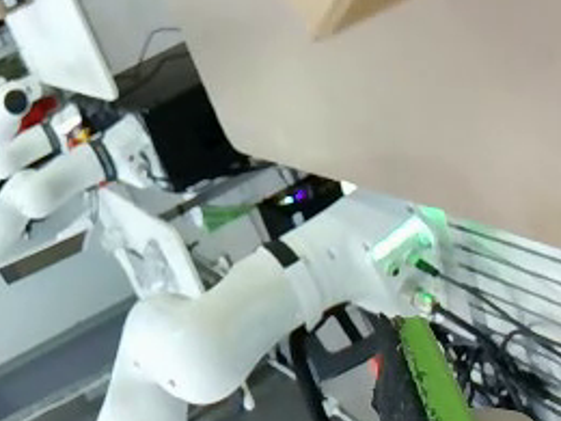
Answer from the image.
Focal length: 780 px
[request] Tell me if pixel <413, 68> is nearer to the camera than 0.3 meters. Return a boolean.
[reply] False
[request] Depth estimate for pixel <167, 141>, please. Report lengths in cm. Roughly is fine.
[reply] It's roughly 196 centimeters from the lens.
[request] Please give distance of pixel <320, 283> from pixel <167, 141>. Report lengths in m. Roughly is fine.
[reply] Just about 1.11 meters.
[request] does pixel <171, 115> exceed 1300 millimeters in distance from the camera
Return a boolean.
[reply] True
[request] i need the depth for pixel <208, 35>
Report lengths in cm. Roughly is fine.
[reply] That's 96 centimeters.
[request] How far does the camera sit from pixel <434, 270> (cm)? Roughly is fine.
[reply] About 97 centimeters from the camera.
